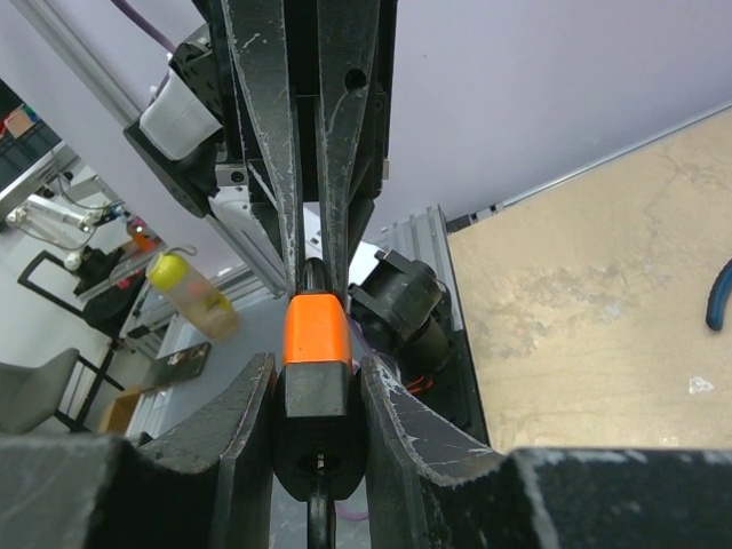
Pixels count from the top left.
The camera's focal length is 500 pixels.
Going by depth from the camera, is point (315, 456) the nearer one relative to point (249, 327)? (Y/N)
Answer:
Y
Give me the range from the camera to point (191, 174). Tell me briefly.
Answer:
About 52 cm from the camera.
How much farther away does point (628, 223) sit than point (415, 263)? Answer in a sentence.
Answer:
Point (628, 223) is farther by 8 cm.
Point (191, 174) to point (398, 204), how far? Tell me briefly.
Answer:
~36 cm
